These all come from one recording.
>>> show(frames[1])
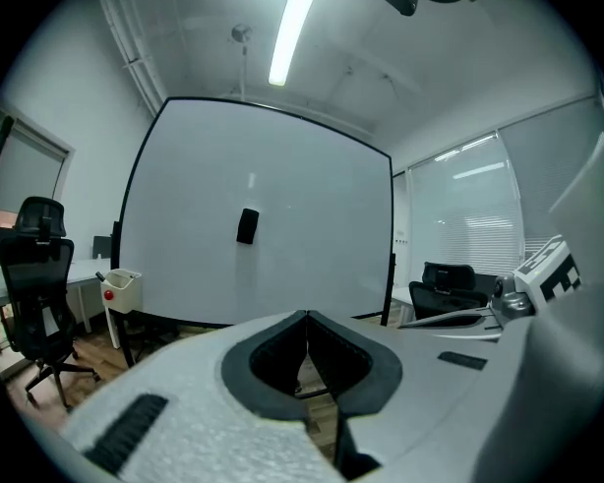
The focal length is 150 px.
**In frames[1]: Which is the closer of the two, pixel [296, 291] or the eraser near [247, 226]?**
eraser near [247, 226]

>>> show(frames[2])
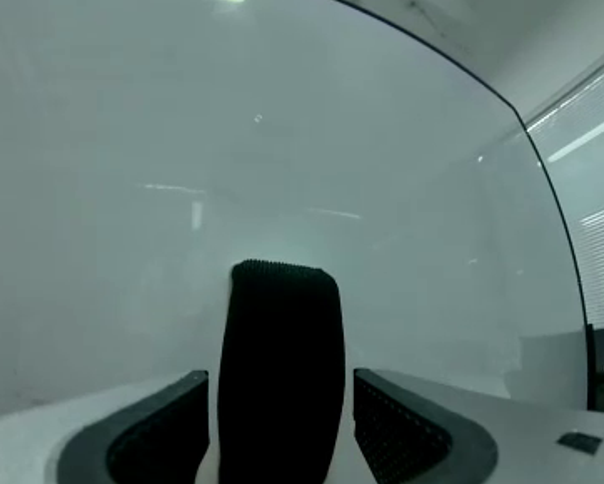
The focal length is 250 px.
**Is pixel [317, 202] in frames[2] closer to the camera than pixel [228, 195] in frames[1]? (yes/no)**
Yes.

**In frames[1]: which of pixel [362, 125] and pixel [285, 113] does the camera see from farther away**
pixel [362, 125]

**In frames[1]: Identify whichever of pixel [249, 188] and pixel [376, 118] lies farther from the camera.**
pixel [376, 118]

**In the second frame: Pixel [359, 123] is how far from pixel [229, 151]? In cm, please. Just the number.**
12.1

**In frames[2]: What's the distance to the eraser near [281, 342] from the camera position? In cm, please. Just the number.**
11.2

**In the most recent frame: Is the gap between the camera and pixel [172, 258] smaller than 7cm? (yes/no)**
No.

